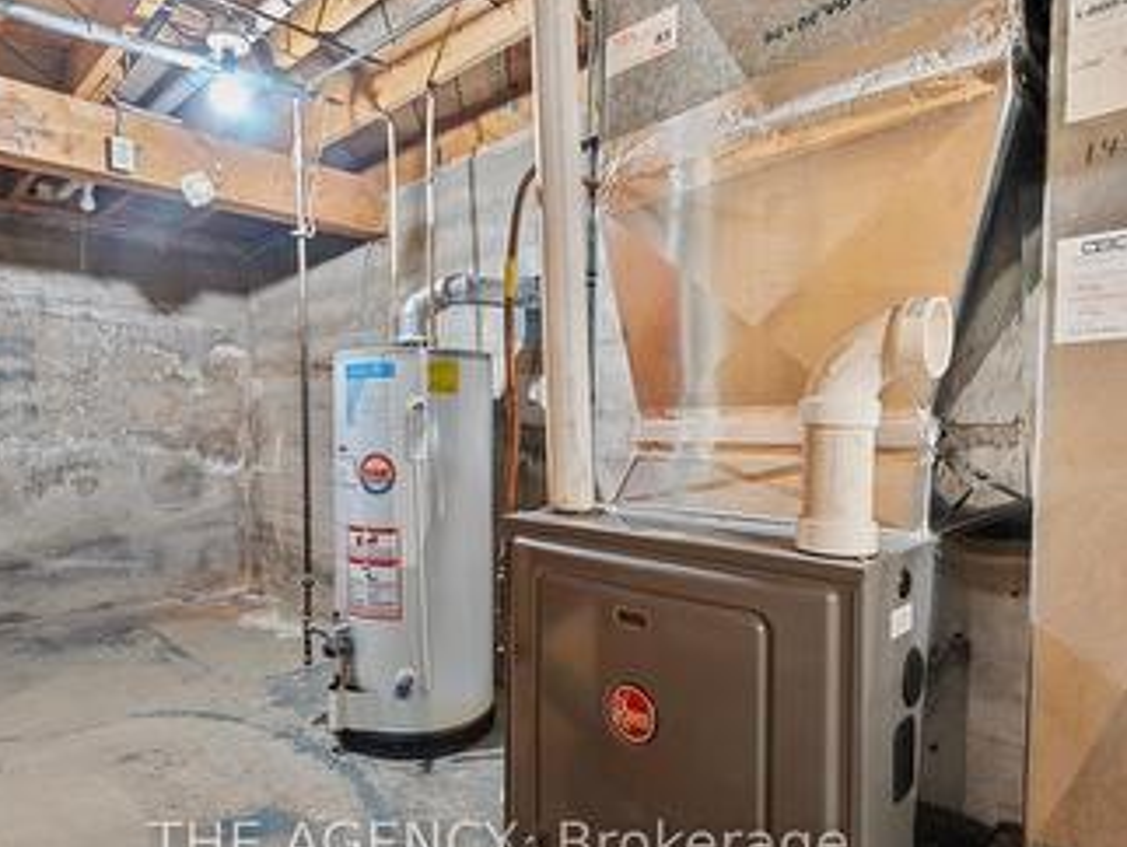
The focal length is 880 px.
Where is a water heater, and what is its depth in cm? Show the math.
Location: (411, 551)
Opposite edges: (411, 754), (414, 348)
Size in pixels = sqrt((414 - 411)**2 + (754 - 348)**2) = 406 px
True size ~ 130.8 cm
Depth = focal length * true size / size in pixels = 880 * 130.8 / 406 = 283.5 cm
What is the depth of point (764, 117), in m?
1.786
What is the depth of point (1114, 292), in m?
1.421
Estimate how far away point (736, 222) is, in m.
1.828
